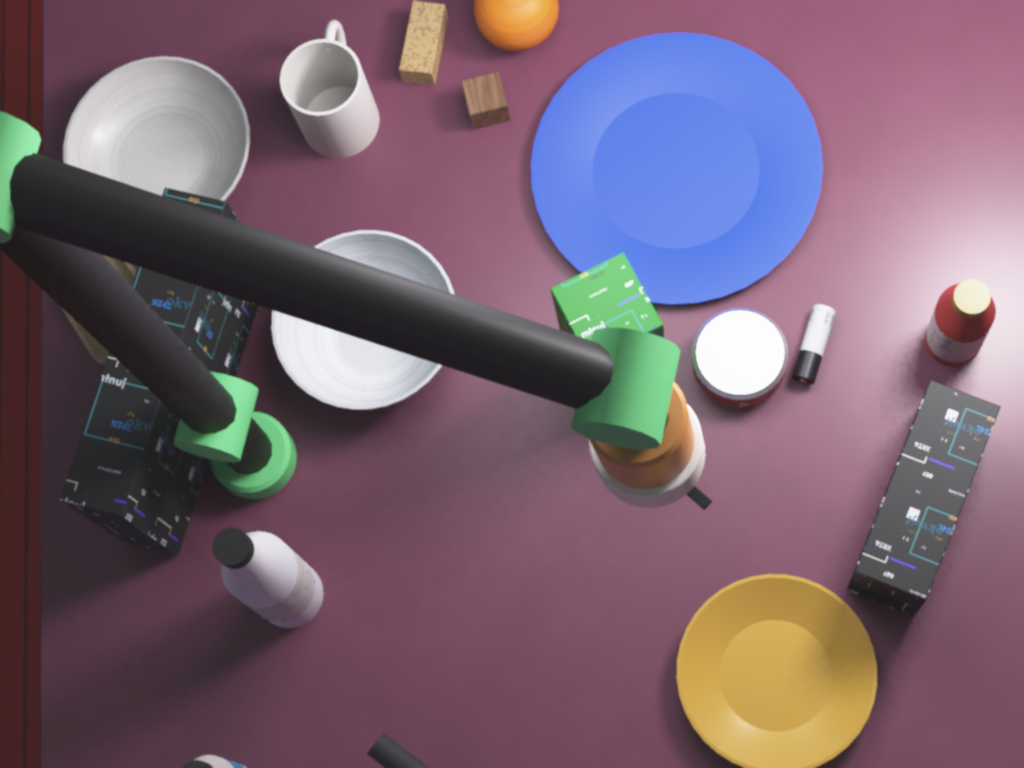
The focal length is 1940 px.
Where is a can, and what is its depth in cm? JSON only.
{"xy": [739, 357], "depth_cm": 172.0}
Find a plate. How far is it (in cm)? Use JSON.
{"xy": [678, 165], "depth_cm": 180.7}
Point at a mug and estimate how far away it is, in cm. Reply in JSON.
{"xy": [327, 87], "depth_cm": 185.7}
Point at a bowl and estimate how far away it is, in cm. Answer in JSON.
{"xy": [162, 128], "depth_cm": 186.5}
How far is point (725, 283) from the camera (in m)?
1.762
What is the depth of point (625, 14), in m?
1.857
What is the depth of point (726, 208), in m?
1.791
